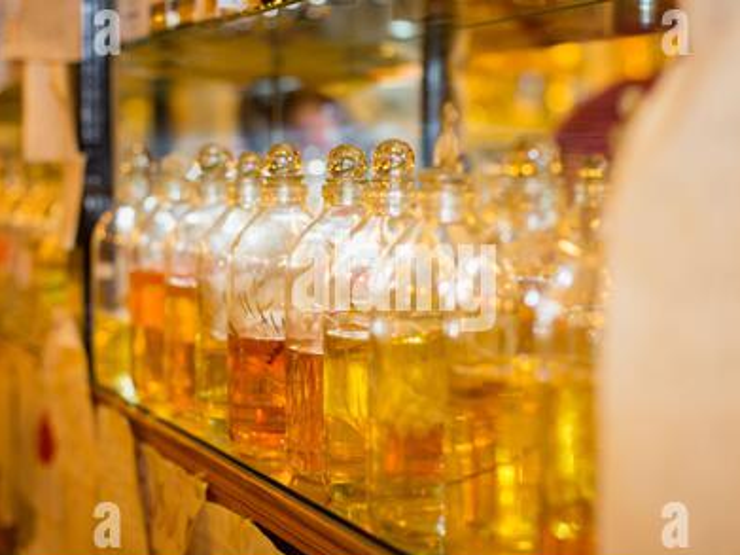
Seen from the camera, the glass shelf at pixel [262, 495] lies at a depth of 40.8 in.
distance from the bottle filled with yellow oil at pixel [419, 353] to the bottle filled with orange liquid at pixel [358, 326] is roughly 2.8 in
Judging from the image, the bottle filled with yellow oil at pixel [419, 353] is about 10.1 in long.
